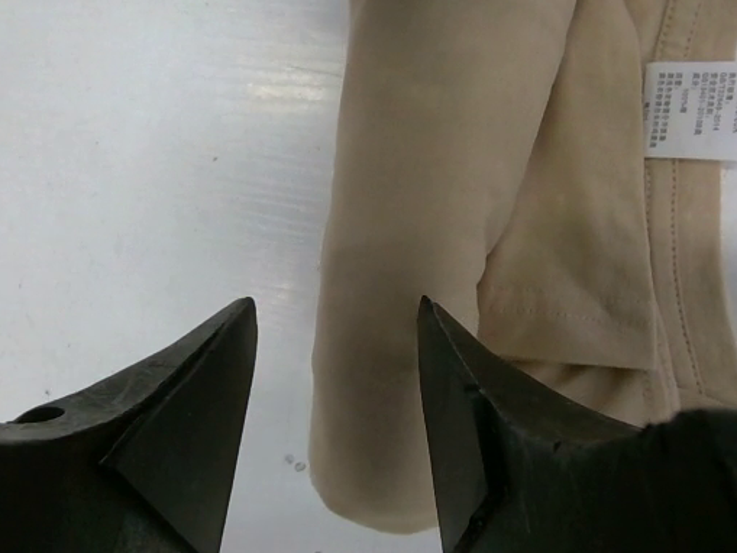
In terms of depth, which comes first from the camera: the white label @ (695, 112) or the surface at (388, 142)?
The surface at (388, 142) is nearer the lens.
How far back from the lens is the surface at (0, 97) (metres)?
The depth is 0.235 metres.
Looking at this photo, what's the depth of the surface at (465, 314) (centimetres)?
It's about 16.5 centimetres away.
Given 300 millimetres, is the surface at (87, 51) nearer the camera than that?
Yes.
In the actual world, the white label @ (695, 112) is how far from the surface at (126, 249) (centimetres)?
That's roughly 22.0 centimetres.
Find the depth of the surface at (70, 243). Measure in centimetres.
The surface at (70, 243) sits about 24.0 centimetres away.
